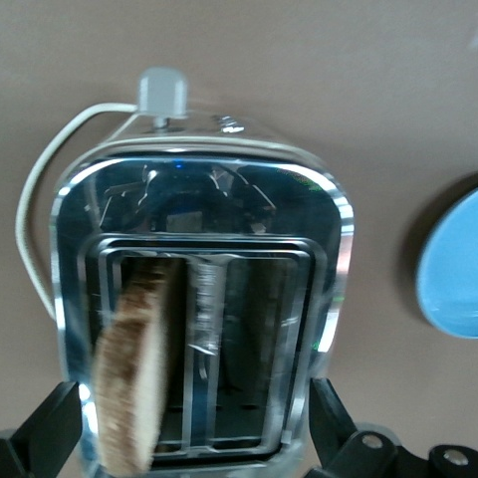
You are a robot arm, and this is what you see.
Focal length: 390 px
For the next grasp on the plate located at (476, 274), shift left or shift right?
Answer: Right
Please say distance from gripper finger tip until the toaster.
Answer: Around 8.8 cm
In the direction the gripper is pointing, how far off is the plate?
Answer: Around 26.8 cm
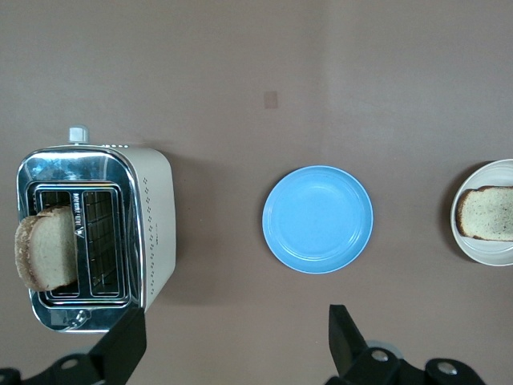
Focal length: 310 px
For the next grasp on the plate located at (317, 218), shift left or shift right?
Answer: Right
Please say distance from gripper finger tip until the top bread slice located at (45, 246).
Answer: Around 31.9 cm
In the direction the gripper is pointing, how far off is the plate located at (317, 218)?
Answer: Around 40.6 cm
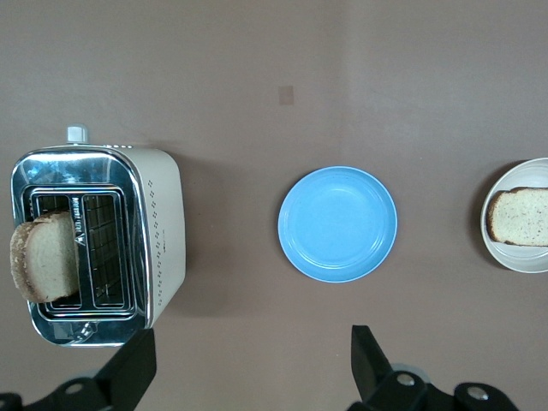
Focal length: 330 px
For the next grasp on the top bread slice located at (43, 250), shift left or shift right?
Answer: Left
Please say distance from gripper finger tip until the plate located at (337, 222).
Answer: Around 41.9 cm
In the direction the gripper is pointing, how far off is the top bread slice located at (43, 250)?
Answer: Around 20.1 cm
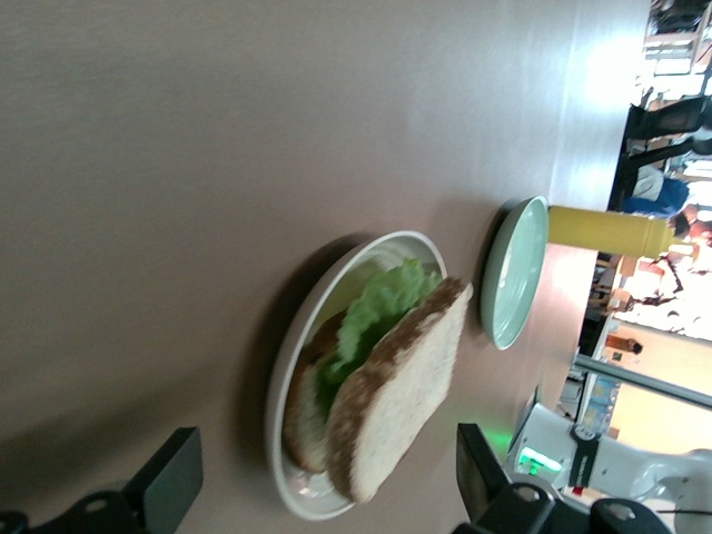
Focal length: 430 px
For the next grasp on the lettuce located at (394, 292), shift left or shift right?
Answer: Right
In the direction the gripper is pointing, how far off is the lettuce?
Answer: Around 10.8 cm
